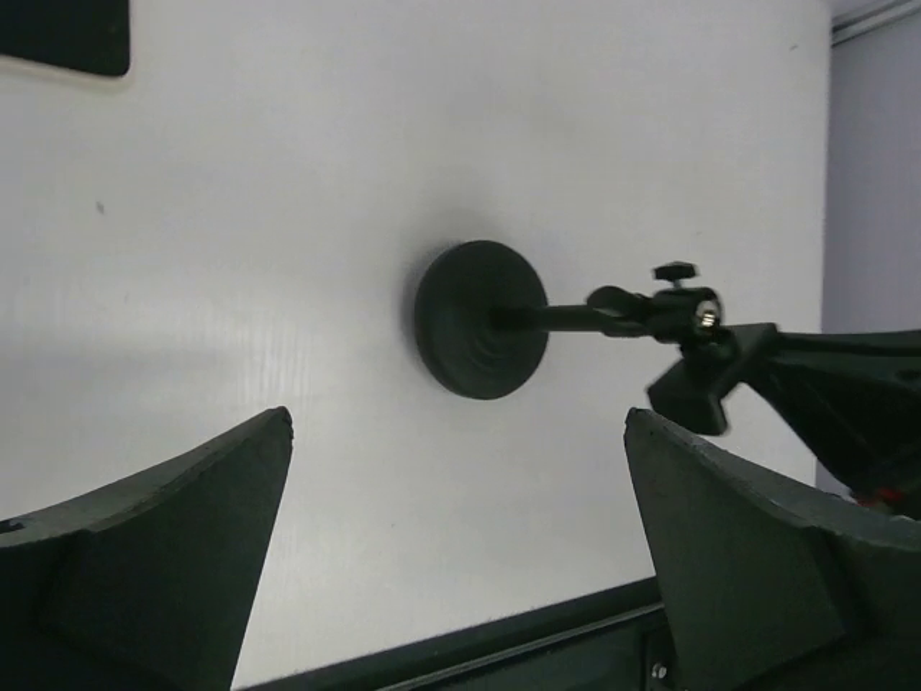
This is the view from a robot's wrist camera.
Q: The phone at (62, 35), relative to the gripper: left side or right side?
A: right
B: left
A: B
Q: How deep is the phone at (62, 35) relative to the fingertips, in the gripper's pointing direction?
A: 42 centimetres
B: 21 centimetres
A: B
